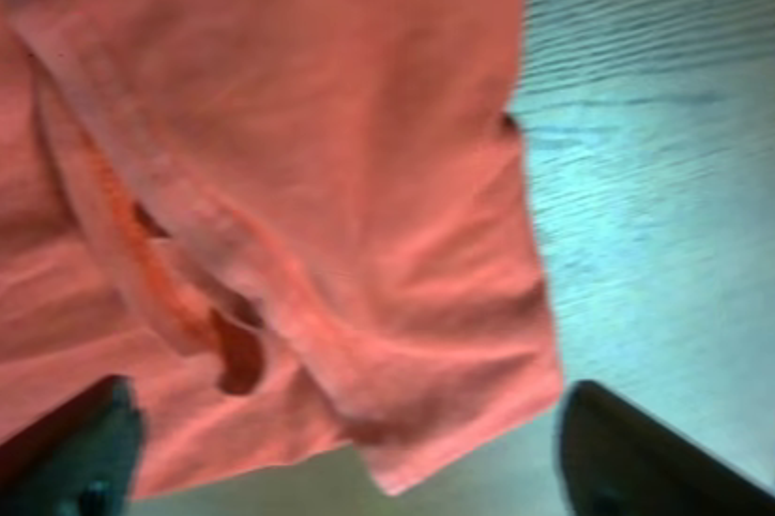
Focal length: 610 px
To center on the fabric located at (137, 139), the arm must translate left.
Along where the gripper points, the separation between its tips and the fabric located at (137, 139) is 81mm.
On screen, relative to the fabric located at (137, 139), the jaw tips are lower.
